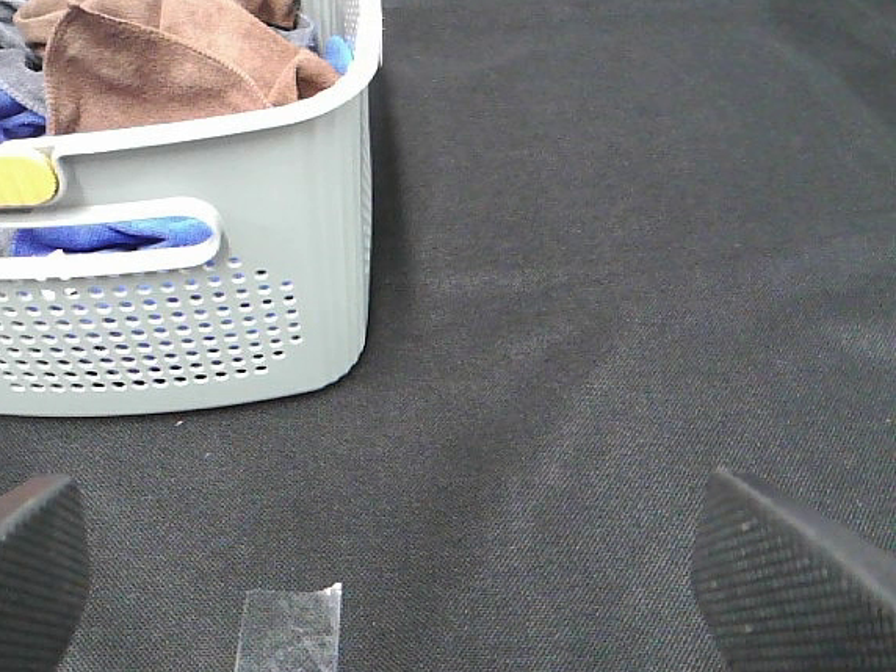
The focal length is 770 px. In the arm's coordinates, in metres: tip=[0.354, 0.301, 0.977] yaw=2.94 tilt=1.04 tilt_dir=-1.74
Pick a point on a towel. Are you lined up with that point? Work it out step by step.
Towel: at (169, 55)
Spot straight below the gripper: below the picture
Offset right in the picture ≈ -0.130 m
Offset up in the picture ≈ 0.344 m
Picture right, in the arm's axes = (cos(yaw), sin(yaw)) = (cos(2.94), sin(2.94)) = (-0.980, 0.200)
Picture up, in the arm's axes = (-sin(yaw), cos(yaw)) = (-0.200, -0.980)
Move = offset right * picture right + offset up * picture up = -0.130 * (-0.980, 0.200) + 0.344 * (-0.200, -0.980) = (0.059, -0.363) m
Goal = tip + move = (0.354, 0.301) + (0.059, -0.363) = (0.413, -0.062) m
Distance to move = sqrt(0.059^2 + (-0.363)^2) = 0.368 m
Lined up (within 0.02 m)? 0.368 >= 0.02, so no
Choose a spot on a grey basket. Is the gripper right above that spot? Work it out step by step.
Grey basket: at (207, 306)
Spot straight below the gripper: below the picture
Offset right in the picture ≈ -0.089 m
Offset up in the picture ≈ 0.179 m
Picture right, in the arm's axes = (cos(yaw), sin(yaw)) = (cos(2.94), sin(2.94)) = (-0.980, 0.200)
Picture up, in the arm's axes = (-sin(yaw), cos(yaw)) = (-0.200, -0.980)
Move = offset right * picture right + offset up * picture up = -0.089 * (-0.980, 0.200) + 0.179 * (-0.200, -0.980) = (0.051, -0.193) m
Goal = tip + move = (0.354, 0.301) + (0.051, -0.193) = (0.405, 0.108) m
Distance to move = sqrt(0.051^2 + (-0.193)^2) = 0.200 m
Lined up (within 0.02 m)? 0.200 >= 0.02, so no
